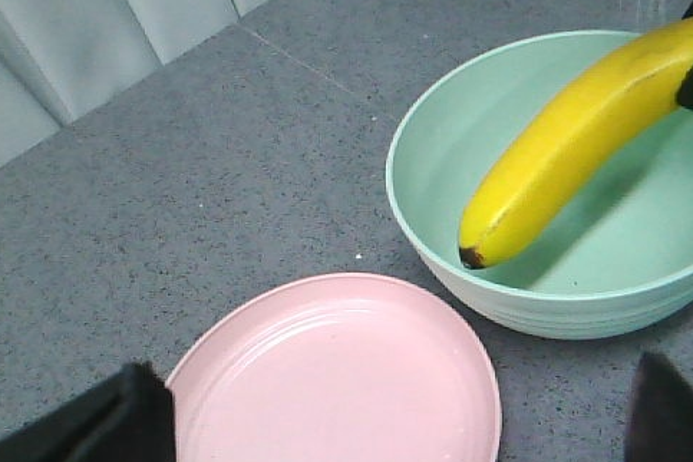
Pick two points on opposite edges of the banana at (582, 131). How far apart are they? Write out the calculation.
Physical size ≈ 4.0 cm
Edges: (553, 99), (608, 159)
Size in the image = √((608 − 553)² + (159 − 99)²) = 81 px
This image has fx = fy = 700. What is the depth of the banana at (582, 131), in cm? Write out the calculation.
Distance = focal length × physical size / size in the image = 700 × 4.0 / 81 = 34.6 cm
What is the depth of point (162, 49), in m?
0.67
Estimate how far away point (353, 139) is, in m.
0.56
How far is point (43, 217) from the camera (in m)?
0.57
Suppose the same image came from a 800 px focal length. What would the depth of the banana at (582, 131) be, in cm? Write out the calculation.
Distance = focal length × physical size / size in the image = 800 × 4.0 / 81 = 39.5 cm
